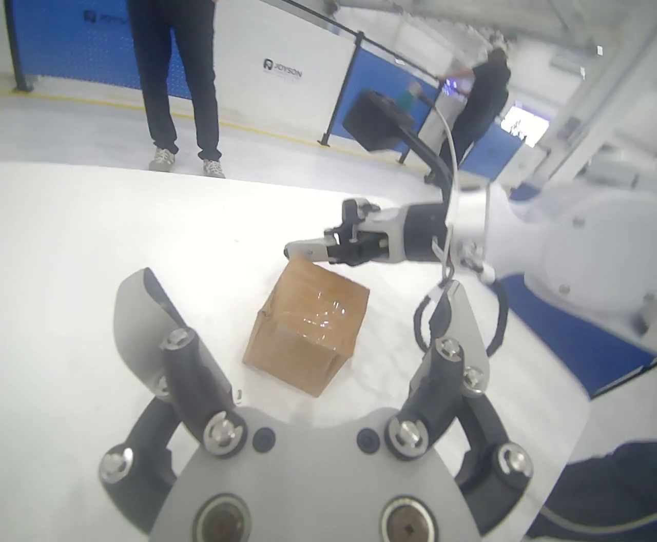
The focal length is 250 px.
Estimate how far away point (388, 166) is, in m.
3.650
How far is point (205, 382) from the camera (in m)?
0.073
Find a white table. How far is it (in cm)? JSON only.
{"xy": [103, 230], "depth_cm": 27.5}
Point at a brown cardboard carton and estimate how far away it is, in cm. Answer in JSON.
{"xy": [308, 328], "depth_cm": 17.9}
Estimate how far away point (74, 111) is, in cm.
170.9
